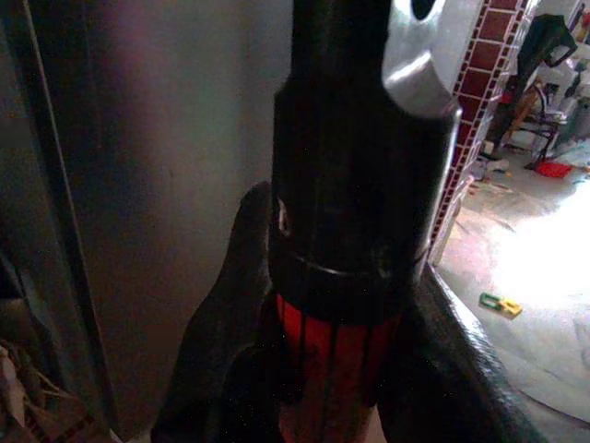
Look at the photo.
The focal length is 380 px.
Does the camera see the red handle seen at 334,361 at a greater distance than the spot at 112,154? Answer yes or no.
no
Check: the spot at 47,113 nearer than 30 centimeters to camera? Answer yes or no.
no
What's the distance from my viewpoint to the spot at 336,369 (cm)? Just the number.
6.3
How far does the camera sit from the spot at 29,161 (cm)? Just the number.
46.6
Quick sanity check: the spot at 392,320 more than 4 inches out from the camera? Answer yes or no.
no
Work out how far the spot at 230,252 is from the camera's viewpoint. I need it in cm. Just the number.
7.2
